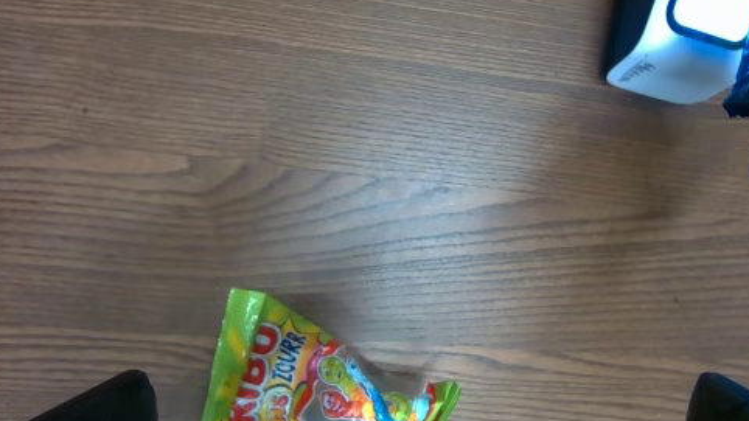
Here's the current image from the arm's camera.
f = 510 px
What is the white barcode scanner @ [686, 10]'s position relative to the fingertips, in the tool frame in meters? right: 0.187, then up: 0.052, then forward: 0.305
